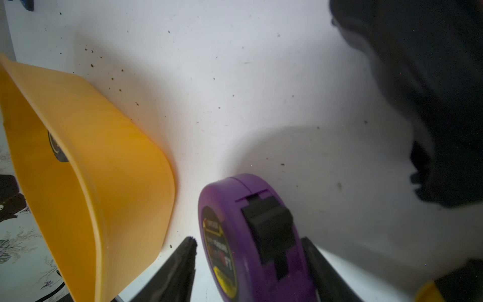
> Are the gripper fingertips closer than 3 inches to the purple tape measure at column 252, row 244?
yes
